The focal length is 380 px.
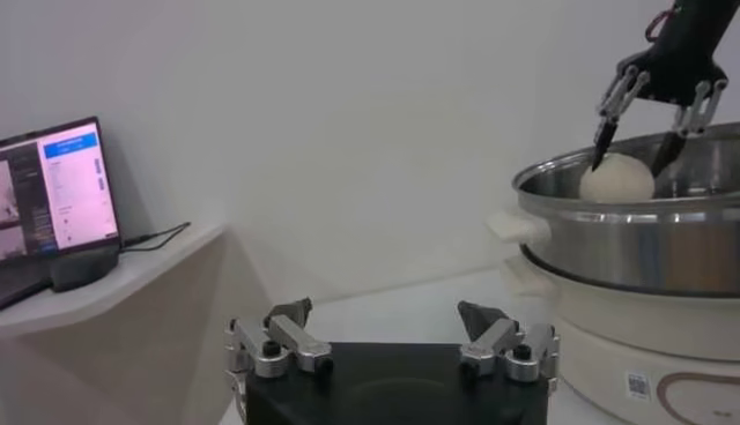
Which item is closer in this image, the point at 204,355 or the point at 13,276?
the point at 13,276

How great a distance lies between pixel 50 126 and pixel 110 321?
42.9 centimetres

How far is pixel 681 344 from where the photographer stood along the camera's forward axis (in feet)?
0.956

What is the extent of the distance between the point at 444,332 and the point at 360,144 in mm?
354

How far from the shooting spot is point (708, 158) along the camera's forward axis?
1.455 feet

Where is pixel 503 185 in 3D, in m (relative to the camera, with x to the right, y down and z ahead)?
(0.239, -0.052, 0.689)

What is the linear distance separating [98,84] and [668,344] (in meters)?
0.937

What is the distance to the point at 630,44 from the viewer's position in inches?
24.08

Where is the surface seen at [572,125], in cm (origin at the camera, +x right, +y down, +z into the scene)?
(34.6, -15.3, 65.1)

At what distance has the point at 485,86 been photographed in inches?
25.75

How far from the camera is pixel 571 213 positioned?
0.318 meters

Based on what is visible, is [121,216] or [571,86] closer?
[571,86]

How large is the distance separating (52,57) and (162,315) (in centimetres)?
55.4

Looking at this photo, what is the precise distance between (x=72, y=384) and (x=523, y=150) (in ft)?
3.709

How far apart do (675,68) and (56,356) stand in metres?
1.240

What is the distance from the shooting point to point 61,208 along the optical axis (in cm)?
72.5

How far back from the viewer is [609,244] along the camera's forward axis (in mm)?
299

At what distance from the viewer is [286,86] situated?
68.9cm

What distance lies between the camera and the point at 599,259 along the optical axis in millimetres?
310

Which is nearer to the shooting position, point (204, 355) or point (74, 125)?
point (74, 125)

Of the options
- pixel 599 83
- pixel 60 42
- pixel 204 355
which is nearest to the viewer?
pixel 599 83

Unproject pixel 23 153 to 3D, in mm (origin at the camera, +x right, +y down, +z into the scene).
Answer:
(-676, -119, 732)

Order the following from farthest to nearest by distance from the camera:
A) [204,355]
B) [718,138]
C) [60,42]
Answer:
[204,355], [60,42], [718,138]
